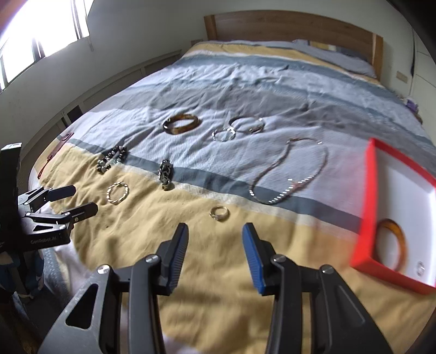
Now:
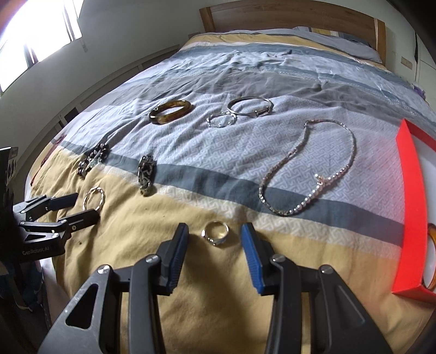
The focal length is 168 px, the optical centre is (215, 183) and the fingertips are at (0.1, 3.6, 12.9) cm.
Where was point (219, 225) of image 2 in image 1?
[221, 208]
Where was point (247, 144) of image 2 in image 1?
[243, 156]
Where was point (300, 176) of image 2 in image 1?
[278, 180]
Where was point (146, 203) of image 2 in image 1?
[168, 195]
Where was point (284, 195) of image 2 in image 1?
[266, 192]
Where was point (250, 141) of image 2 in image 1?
[244, 154]
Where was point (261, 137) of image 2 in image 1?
[253, 151]
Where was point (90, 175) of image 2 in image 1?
[112, 172]
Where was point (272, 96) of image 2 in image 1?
[265, 115]
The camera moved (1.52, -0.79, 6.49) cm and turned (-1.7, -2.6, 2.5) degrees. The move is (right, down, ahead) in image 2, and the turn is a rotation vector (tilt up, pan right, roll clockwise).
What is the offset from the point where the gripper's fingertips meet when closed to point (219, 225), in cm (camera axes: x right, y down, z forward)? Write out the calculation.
Same point in image 1: (221, 208)
Lens distortion: small
With the camera's turn undone = (221, 208) rotated by (1.7, 2.6, -2.5) degrees = (230, 203)
Parallax in y = 203 − 225 = -22 px
Pixels from centre = 203 − 183 = 20 px
Depth = (focal length × move down − pixels from centre × move ahead) ÷ parallax = (168 × (-0.79) − 20 × 6.49) ÷ (-22) = (-132.72 − 129.8) ÷ (-22) = -262.52 ÷ (-22) = 11.9 cm
Right of the camera = (x − centre x) × depth ÷ focal length = (219 − 215) × 11.9 ÷ 168 = 0.3 cm
Down from the camera = (y − centre y) × depth ÷ focal length = (225 − 183) × 11.9 ÷ 168 = 3.0 cm
From the fingertips = (right, down, depth) − fingertips = (0.3, 3.0, 11.9) − (0.1, 3.6, 12.9) = (0.2, -0.6, -1.0) cm
Between the fingers? yes
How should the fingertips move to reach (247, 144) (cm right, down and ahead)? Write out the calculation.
Same point in image 1: (243, 156)
Lens distortion: small
With the camera's turn undone = (243, 156) rotated by (1.7, 2.6, -2.5) degrees = (250, 149)
Parallax in y = 149 − 144 = 5 px, too small to triangulate
Estimated depth ≈ 17.1 cm
Right of the camera ≈ 3.4 cm
Down from the camera ≈ -4.1 cm
From the fingertips = (right, down, depth) − fingertips = (3.4, -4.1, 17.1) − (0.1, 3.6, 12.9) = (3.3, -7.7, 4.2) cm
Between the fingers? no
